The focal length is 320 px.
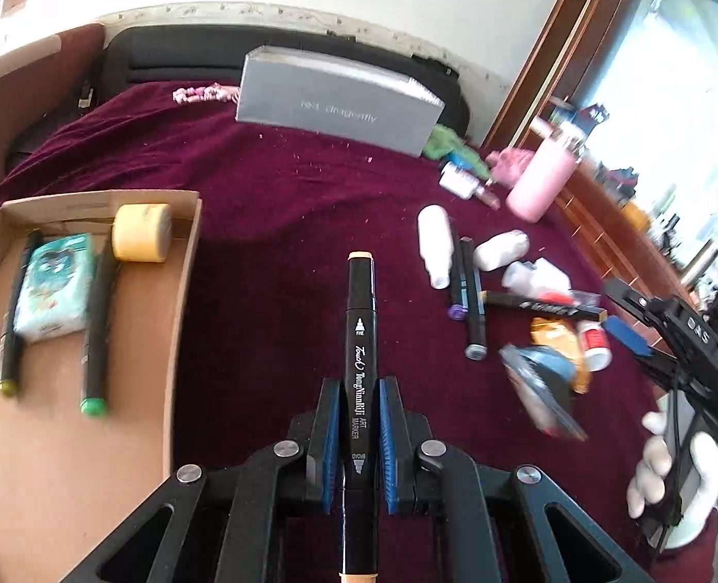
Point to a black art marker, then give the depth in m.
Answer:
(361,351), 0.118 m

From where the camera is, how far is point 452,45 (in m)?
1.236

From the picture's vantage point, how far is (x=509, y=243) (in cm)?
30.6

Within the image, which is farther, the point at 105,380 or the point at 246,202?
the point at 246,202

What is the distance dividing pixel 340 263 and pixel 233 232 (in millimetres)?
88

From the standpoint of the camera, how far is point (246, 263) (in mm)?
213

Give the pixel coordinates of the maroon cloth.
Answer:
(272,269)

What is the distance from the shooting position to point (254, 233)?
0.771ft

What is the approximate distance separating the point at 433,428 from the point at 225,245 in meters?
0.191

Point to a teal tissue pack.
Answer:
(57, 287)

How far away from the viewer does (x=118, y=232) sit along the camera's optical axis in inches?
6.01

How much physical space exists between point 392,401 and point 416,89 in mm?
541

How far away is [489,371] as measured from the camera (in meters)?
0.219

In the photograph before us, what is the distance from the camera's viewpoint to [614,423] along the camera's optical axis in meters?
0.226

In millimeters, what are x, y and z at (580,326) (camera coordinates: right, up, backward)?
(236, -33, -274)

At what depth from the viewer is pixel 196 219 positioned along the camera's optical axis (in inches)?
6.94

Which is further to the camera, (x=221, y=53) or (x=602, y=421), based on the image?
(x=221, y=53)

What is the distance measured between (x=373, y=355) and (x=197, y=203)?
0.518 ft

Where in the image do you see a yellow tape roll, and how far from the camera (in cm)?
(142, 233), 15.8 cm

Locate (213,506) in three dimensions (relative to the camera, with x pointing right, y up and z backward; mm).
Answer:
(-36, -52, -58)

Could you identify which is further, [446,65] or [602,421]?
[446,65]
